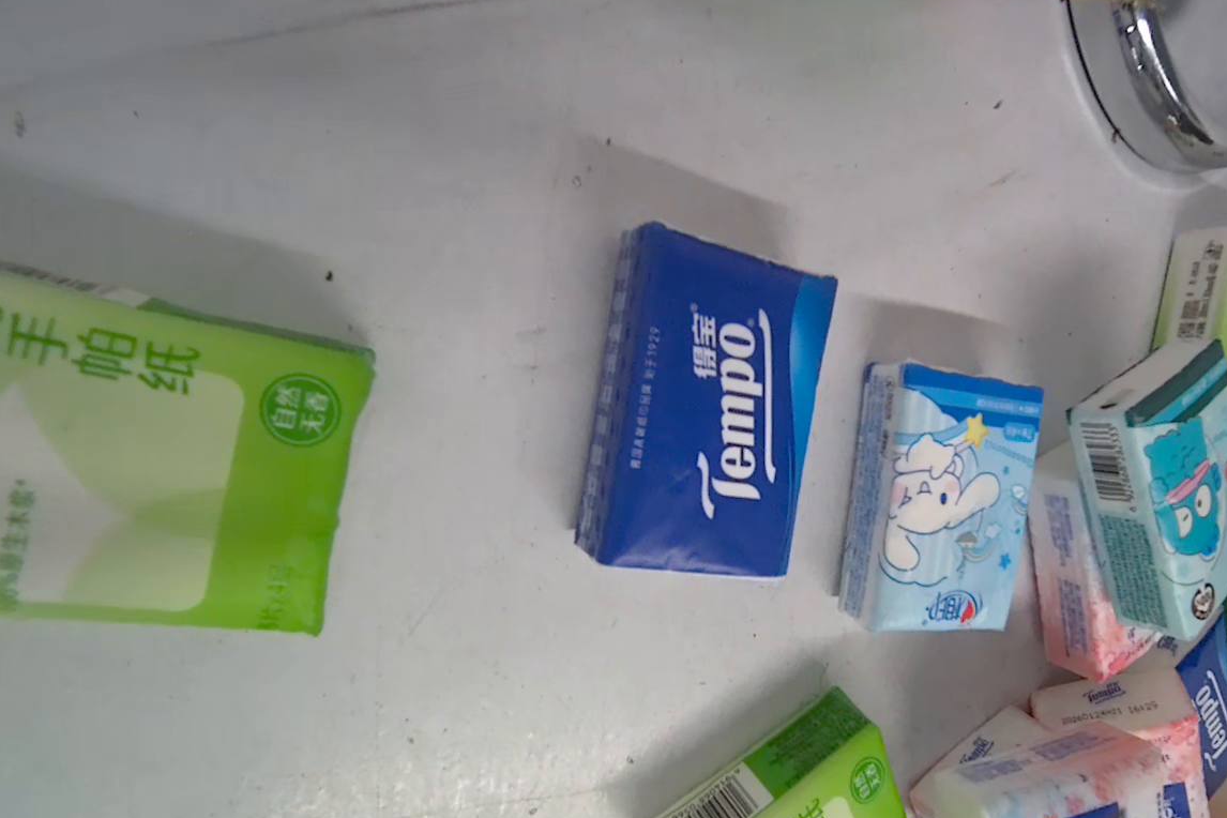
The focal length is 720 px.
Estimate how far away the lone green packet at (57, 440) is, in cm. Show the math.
True span ~ 5.1 cm
Opposite edges: (34, 616), (79, 280)
Span in pixels = sqrt((79 - 34)**2 + (616 - 280)**2) = 339 px
Depth = focal length * true span / span in pixels = 720 * 5.1 / 339 = 10.8 cm
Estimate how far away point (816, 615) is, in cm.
22.8
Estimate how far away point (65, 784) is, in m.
0.144
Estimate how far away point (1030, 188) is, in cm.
24.3
